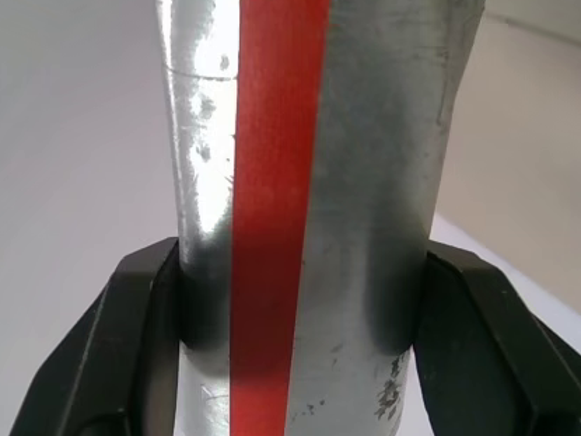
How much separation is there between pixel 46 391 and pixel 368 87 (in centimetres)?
5.2

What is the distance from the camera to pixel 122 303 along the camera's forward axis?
2.90 inches

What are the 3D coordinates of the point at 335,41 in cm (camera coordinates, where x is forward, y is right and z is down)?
(6.4, 0.5, -2.0)

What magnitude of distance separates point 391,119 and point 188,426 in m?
0.07

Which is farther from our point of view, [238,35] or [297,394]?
[297,394]

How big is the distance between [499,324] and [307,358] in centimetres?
2.7

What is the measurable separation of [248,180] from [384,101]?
19mm

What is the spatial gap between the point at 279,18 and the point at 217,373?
55 millimetres

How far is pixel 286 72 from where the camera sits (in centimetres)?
6.5

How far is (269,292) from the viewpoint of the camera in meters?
0.08

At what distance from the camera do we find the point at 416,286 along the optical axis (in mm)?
87

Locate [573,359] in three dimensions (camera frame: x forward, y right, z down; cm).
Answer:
(6.9, 3.4, 1.7)

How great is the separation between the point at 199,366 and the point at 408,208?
42 mm

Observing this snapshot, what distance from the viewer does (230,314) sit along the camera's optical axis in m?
0.08

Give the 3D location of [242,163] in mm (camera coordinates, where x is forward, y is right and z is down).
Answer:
(71, -6, -7)

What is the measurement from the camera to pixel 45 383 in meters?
0.06

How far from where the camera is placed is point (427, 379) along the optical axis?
95mm

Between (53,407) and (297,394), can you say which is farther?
(297,394)

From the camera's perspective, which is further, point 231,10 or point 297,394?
point 297,394

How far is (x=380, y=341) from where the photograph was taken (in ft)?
0.28

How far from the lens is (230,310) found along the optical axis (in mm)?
81
